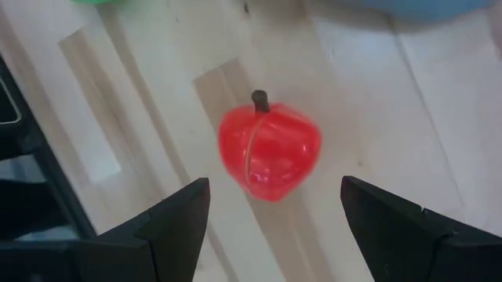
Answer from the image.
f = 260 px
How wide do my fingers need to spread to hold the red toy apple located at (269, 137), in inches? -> The red toy apple located at (269, 137) is roughly 2.1 inches across.
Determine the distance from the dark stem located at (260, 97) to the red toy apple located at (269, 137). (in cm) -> The Euclidean distance from the dark stem located at (260, 97) to the red toy apple located at (269, 137) measures 2.3 centimeters.
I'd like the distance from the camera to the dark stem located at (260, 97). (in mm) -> Seen from the camera, the dark stem located at (260, 97) lies at a depth of 134 millimeters.
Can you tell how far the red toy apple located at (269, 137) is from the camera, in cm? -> Seen from the camera, the red toy apple located at (269, 137) lies at a depth of 12.7 centimeters.
